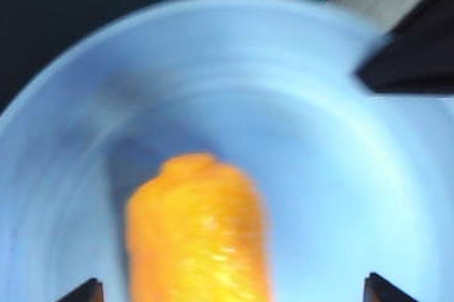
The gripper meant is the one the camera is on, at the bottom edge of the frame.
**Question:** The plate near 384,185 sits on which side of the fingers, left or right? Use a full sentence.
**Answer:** With the gripper as reference, the plate near 384,185 sits to the right.

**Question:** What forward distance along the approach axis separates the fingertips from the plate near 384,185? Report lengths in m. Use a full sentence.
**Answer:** Along the tool axis, the plate near 384,185 sits beyond the tool tip by 0.162 metres.

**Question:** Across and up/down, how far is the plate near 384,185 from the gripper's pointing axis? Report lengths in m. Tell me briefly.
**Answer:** It's 0.076 metres to the right and 0.045 metres down.

